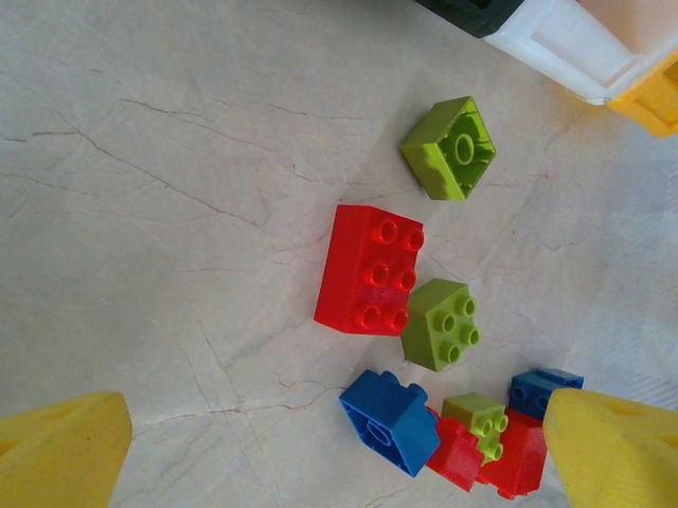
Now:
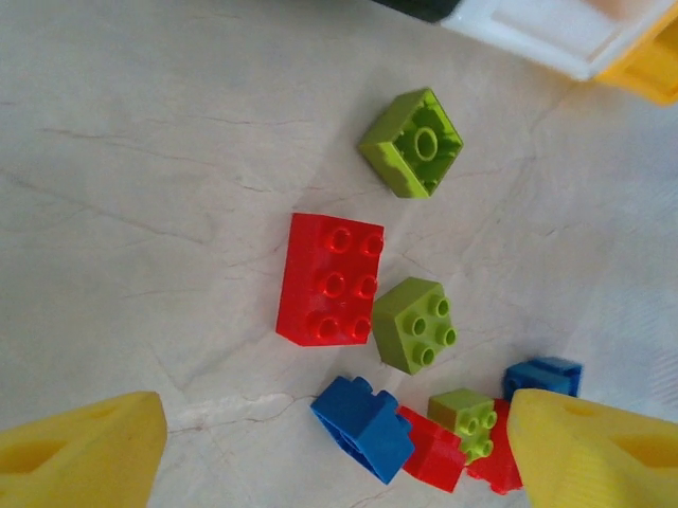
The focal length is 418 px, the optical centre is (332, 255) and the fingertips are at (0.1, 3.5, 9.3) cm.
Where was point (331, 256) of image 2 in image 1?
[377, 247]
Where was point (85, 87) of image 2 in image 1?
[166, 64]
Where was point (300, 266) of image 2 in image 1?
[345, 255]
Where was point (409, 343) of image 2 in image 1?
[437, 340]
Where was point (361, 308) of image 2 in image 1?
[400, 300]
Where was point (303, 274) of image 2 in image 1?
[349, 263]
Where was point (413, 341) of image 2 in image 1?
[441, 338]
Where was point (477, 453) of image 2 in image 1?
[488, 456]
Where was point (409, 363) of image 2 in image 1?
[435, 360]
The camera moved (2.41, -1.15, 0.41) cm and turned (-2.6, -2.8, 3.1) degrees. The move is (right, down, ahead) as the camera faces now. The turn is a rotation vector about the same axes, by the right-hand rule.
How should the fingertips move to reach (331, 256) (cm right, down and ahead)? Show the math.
In image 1: (377, 247)
Lens distortion: small
Corrected for the turn = (377, 247) rotated by (2.6, 2.8, -3.1) degrees = (397, 225)
Shift in x = 397 - 331 = 66 px
Pixels from centre = 397 - 332 = 65 px
Depth = (focal length * move right - pixels from centre * move ahead) / shift = (418 * 2.41 - 65 * 0.41) / 66 = (1007.38 - 26.65) / 66 = 980.73 / 66 = 14.9 cm
Right of the camera = (x - centre x) * depth / focal length = (331 - 332) * 14.9 / 418 = 0.0 cm
Down from the camera = (y - centre y) * depth / focal length = (256 - 255) * 14.9 / 418 = 0.0 cm
From the fingertips = (right, down, depth) - fingertips = (0.0, 0.0, 14.9) - (0.1, 3.5, 9.3) = (-0.1, -3.5, 5.6) cm
Would the fingertips close on that exact spot? no
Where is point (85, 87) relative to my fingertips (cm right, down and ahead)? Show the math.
In image 1: (166, 64)
Lens distortion: small
Corrected for the turn = (166, 64) rotated by (2.6, 2.8, -3.1) degrees = (175, 53)
Shift in x = 175 - 85 = 90 px
Pixels from centre = 175 - 332 = -157 px
Depth = (focal length * move right - pixels from centre * move ahead) / shift = (418 * 2.41 - (-157) * 0.41) / 90 = (1007.38 - (-64.37)) / 90 = 1071.75 / 90 = 11.9 cm
Right of the camera ≈ -7.2 cm
Down from the camera ≈ -4.9 cm
From the fingertips = (right, down, depth) - fingertips = (-7.2, -4.9, 11.9) - (0.1, 3.5, 9.3) = (-7.3, -8.4, 2.6) cm
Would the fingertips close on that exact spot? no
